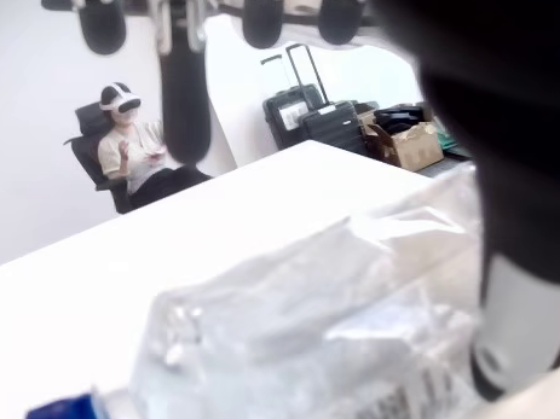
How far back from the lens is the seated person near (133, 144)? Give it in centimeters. 207.9 centimeters
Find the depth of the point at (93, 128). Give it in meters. 2.095 meters
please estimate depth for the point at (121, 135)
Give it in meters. 2.072 meters
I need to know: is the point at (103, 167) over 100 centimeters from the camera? yes
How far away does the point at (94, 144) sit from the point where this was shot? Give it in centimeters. 210.8 centimeters
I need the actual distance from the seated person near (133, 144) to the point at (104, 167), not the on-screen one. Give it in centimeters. 17.0 centimeters
